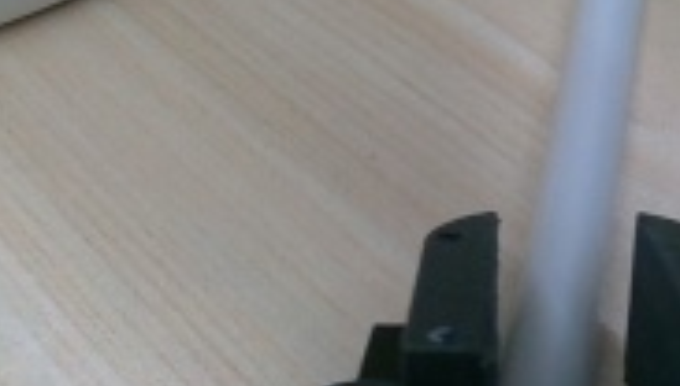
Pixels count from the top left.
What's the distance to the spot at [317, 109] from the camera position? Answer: 13.7 cm or so.
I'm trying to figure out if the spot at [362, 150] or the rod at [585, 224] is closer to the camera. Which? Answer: the rod at [585, 224]
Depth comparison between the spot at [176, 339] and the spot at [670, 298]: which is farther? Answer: My answer is the spot at [176, 339].
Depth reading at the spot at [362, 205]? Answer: Roughly 12.6 cm from the viewpoint.
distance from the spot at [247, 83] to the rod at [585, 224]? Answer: Approximately 6.9 cm.
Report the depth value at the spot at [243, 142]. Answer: Roughly 13.6 cm.
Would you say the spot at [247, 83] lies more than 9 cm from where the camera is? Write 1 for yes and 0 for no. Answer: 1
